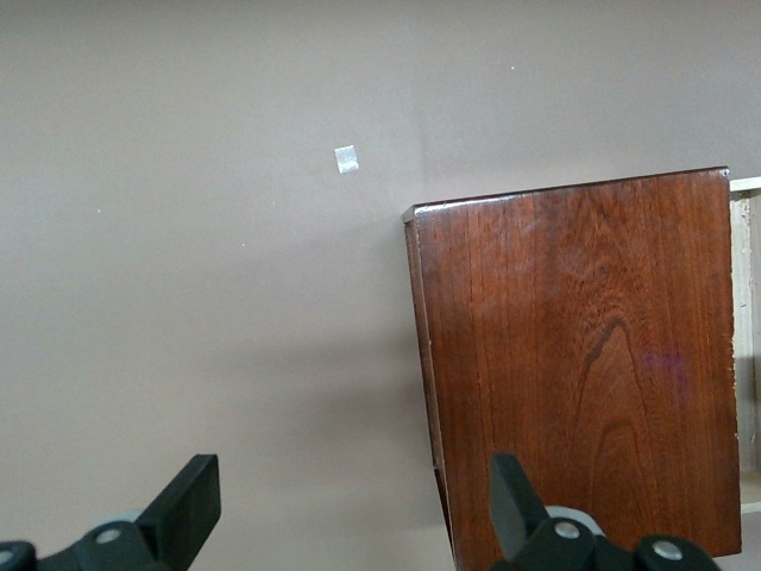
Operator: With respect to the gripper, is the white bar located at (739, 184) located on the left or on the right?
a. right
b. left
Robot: a. right
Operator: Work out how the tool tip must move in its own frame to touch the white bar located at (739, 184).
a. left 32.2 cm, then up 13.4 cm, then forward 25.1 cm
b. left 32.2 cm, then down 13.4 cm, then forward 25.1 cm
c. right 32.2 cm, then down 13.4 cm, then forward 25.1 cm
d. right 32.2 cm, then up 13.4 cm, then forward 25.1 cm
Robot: d. right 32.2 cm, then up 13.4 cm, then forward 25.1 cm
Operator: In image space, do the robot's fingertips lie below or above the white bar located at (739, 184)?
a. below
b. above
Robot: a. below
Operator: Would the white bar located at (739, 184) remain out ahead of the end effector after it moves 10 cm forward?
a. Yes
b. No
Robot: a. Yes
